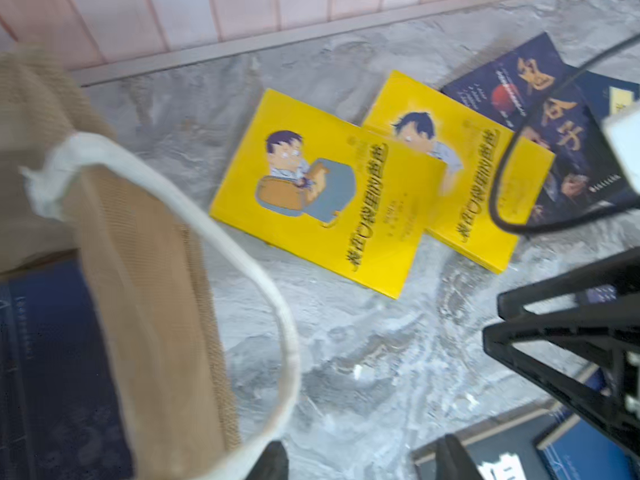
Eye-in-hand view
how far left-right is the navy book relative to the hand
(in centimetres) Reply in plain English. The left-right offset of the navy book with respect to the end effector is 24.1 centimetres left.
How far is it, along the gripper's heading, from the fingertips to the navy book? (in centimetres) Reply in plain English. The axial distance from the jaws to the navy book is 15.2 centimetres.
